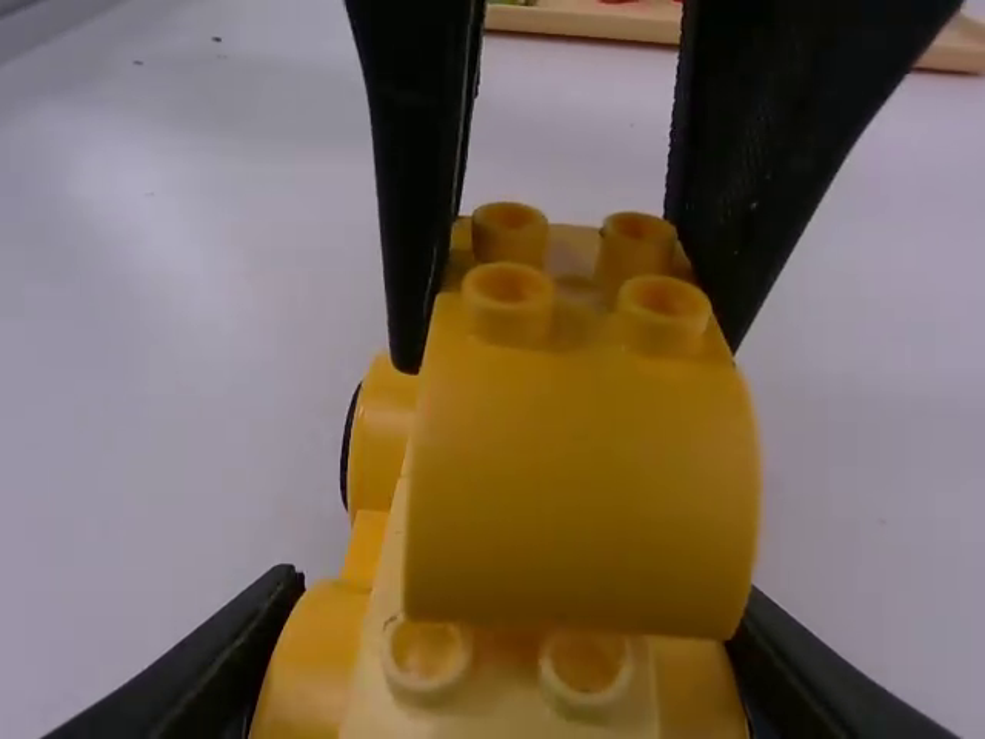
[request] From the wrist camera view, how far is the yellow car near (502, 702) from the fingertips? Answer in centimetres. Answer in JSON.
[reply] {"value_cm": 3.5}
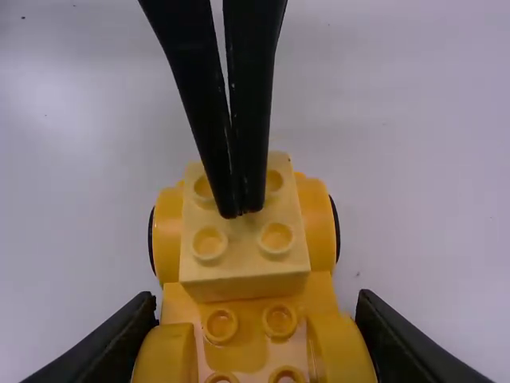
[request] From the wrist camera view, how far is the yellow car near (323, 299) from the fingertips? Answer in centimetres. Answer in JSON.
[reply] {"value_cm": 2.1}
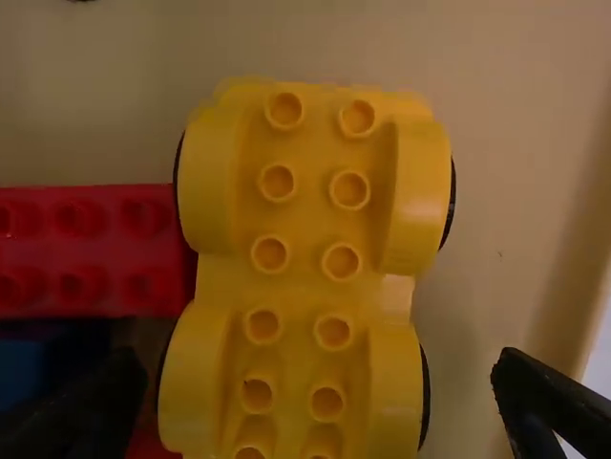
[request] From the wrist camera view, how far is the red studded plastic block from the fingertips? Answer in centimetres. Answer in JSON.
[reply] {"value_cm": 6.2}
